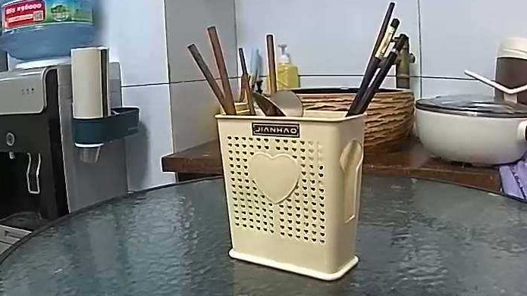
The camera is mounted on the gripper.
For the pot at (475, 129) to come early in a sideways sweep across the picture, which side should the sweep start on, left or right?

right

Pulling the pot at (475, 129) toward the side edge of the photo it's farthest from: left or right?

left

